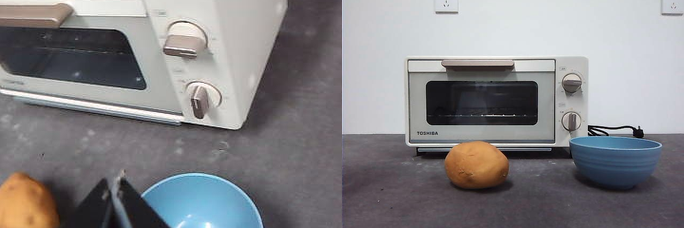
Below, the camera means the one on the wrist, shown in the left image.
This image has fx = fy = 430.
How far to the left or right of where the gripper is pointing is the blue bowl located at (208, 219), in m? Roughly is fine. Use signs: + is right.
0.09
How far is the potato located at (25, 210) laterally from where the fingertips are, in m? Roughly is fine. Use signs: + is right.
-0.09
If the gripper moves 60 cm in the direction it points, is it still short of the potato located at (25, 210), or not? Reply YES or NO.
NO
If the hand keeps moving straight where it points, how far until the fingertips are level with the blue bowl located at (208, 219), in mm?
228
